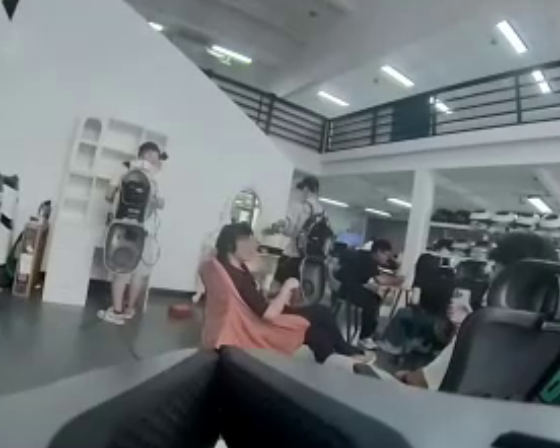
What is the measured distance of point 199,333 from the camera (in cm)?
273.1

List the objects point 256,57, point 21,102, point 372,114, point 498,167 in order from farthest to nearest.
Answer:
point 256,57 > point 372,114 > point 498,167 > point 21,102

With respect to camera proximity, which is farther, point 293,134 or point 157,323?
point 293,134

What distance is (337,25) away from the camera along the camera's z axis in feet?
21.25

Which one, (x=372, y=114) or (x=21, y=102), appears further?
(x=372, y=114)

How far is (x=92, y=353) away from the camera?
5.947 ft

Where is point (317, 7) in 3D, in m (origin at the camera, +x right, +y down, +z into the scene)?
(1.019, -4.768, 5.960)

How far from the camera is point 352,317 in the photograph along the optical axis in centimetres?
365.8

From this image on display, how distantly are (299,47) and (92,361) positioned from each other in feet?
27.27

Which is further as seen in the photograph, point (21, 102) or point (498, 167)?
point (498, 167)

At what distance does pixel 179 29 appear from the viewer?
681.2 cm

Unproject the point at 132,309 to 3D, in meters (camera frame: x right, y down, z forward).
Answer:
(-1.364, 0.843, 2.662)

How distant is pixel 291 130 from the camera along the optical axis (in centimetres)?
615.0

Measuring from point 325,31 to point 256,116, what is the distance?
3.28 metres

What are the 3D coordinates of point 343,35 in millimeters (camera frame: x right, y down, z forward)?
(1624, -4284, 6411)

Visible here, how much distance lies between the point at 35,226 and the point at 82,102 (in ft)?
4.92

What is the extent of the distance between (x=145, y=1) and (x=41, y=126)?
5390mm

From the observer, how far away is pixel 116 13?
284.9 cm

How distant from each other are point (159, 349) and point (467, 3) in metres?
6.65

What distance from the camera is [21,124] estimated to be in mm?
2422

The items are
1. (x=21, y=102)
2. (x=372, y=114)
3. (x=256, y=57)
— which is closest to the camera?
(x=21, y=102)

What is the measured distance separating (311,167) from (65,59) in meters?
4.91

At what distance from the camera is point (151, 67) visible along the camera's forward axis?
10.357 feet
